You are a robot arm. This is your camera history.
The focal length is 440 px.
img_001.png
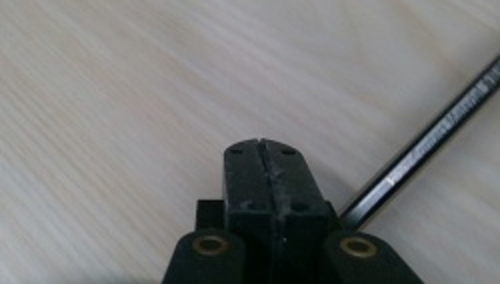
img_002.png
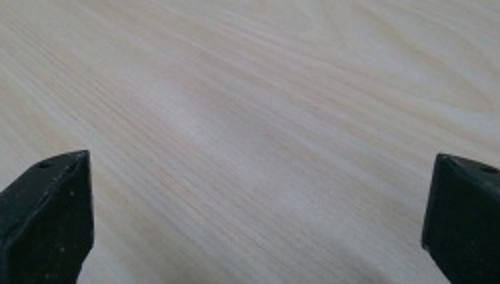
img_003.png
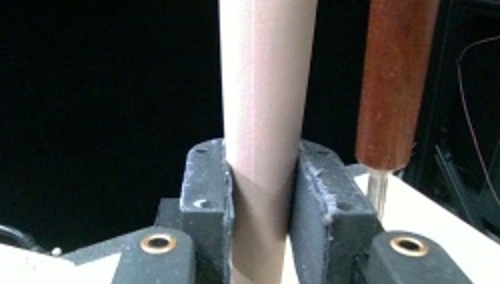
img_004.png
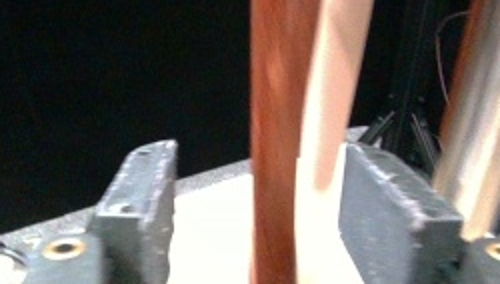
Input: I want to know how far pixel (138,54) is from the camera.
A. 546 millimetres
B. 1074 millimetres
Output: B
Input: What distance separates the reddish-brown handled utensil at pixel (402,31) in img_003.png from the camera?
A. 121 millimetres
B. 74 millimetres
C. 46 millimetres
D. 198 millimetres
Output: A
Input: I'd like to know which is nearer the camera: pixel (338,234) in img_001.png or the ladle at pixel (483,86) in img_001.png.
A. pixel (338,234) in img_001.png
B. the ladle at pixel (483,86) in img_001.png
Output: A
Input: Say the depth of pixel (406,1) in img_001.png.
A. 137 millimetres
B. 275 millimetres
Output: A
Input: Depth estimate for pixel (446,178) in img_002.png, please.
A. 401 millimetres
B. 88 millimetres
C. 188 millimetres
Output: B
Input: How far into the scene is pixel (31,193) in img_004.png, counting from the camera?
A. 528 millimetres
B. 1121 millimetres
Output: B
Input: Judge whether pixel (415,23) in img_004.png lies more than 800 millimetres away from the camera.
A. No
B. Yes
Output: B
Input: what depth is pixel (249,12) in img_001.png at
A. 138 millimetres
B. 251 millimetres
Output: A
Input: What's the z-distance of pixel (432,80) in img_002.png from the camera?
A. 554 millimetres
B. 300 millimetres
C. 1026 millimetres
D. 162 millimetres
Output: D
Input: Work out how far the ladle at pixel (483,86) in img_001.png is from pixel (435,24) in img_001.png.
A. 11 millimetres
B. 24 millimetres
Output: B
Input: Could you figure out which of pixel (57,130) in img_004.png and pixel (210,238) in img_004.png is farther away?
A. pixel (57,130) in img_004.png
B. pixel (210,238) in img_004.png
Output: A
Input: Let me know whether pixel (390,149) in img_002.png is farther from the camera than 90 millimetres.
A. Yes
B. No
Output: A
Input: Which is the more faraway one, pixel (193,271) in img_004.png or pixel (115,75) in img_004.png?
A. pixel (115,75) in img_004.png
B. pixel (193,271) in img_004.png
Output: A
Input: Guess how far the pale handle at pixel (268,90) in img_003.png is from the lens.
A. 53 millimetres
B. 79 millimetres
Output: B
